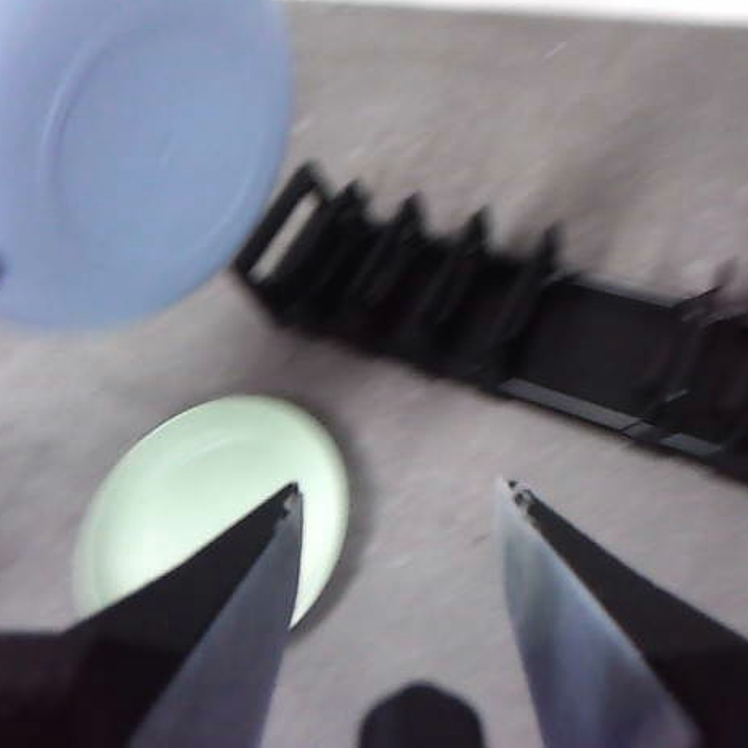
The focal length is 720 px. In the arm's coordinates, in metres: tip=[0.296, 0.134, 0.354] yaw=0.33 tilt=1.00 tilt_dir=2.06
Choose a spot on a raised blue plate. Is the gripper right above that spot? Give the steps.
Raised blue plate: pixel (87, 138)
Going straight down, the gripper lands at: (554, 745)
Error right in the image ~ -0.139 m
Error up in the image ~ 0.179 m
Image right, in the arm's axes = (cos(yaw), sin(yaw)) = (cos(0.33), sin(0.33)) = (0.946, 0.324)
Image up, in the arm's axes = (-sin(yaw), cos(yaw)) = (-0.324, 0.946)
Move = error right * image right + error up * image up = -0.139 * (0.946, 0.324) + 0.179 * (-0.324, 0.946) = (-0.189, 0.124) m
Target = tip + move = (0.296, 0.134) + (-0.189, 0.124) = (0.107, 0.258) m
Length of the move = sqrt((-0.189)**2 + 0.124**2) = 0.226 m
Lined up (within 0.02 m)? 0.226 >= 0.02, so no
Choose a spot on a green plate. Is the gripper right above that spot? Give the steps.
Green plate: pixel (209, 498)
Going straight down, the gripper lands at: (554, 745)
Error right in the image ~ -0.238 m
Error up in the image ~ 0.169 m
Image right, in the arm's axes = (cos(yaw), sin(yaw)) = (cos(0.33), sin(0.33)) = (0.946, 0.324)
Image up, in the arm's axes = (-sin(yaw), cos(yaw)) = (-0.324, 0.946)
Move = error right * image right + error up * image up = -0.238 * (0.946, 0.324) + 0.169 * (-0.324, 0.946) = (-0.280, 0.083) m
Target = tip + move = (0.296, 0.134) + (-0.280, 0.083) = (0.016, 0.217) m
Length of the move = sqrt((-0.280)**2 + 0.083**2) = 0.292 m
Lined up (within 0.02 m)? 0.292 >= 0.02, so no
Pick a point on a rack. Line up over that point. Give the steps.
Rack: pixel (528, 315)
Going straight down, the gripper lands at: (554, 745)
Error right in the image ~ 0.014 m, after correcting for the viewing angle (in raw pixels, the point is left of the landing spot)
Error up in the image ~ 0.278 m
Image right, in the arm's axes = (cos(yaw), sin(yaw)) = (cos(0.33), sin(0.33)) = (0.946, 0.324)
Image up, in the arm's axes = (-sin(yaw), cos(yaw)) = (-0.324, 0.946)
Move = error right * image right + error up * image up = 0.014 * (0.946, 0.324) + 0.278 * (-0.324, 0.946) = (-0.077, 0.268) m
Target = tip + move = (0.296, 0.134) + (-0.077, 0.268) = (0.219, 0.402) m
Length of the move = sqrt((-0.077)**2 + 0.268**2) = 0.279 m
Already lined up (within 0.02 m)? 0.279 >= 0.02, so no
